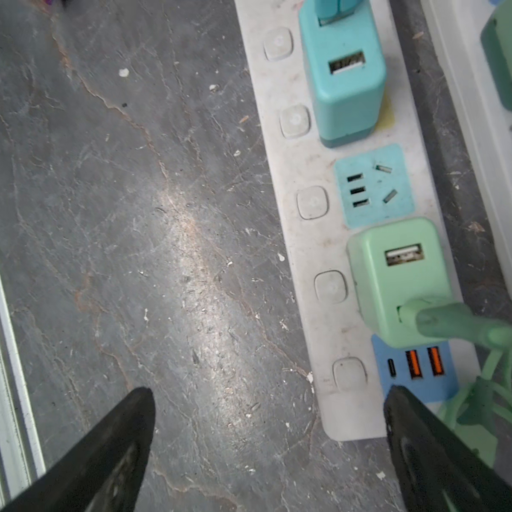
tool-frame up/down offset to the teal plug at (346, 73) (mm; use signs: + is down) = -94
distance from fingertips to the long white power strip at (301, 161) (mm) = 112
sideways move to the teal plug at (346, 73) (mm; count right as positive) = 27
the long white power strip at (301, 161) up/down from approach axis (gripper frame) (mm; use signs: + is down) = -58
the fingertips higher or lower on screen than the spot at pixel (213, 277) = lower
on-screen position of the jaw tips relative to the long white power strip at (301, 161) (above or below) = below
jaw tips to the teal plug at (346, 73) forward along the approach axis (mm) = 60
